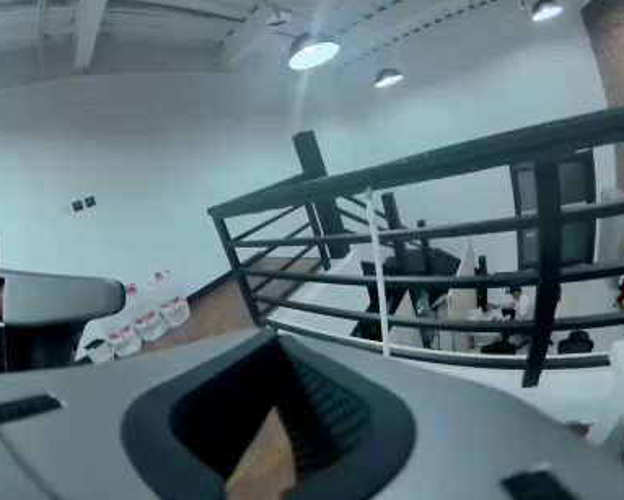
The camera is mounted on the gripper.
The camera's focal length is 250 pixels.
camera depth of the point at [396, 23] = 2.90 metres
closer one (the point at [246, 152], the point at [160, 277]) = the point at [160, 277]
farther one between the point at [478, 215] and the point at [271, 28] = the point at [478, 215]
